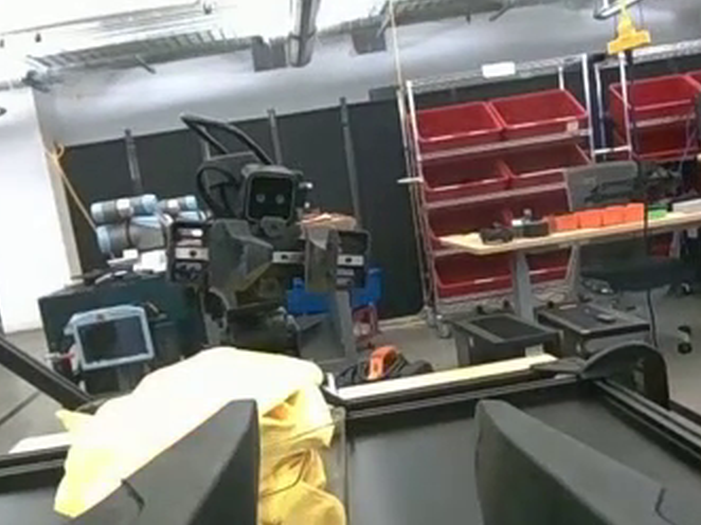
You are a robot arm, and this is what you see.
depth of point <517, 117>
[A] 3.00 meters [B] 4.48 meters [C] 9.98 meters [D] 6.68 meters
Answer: B
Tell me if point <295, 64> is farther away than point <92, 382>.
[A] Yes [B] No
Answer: A
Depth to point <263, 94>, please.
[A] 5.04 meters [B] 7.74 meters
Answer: A
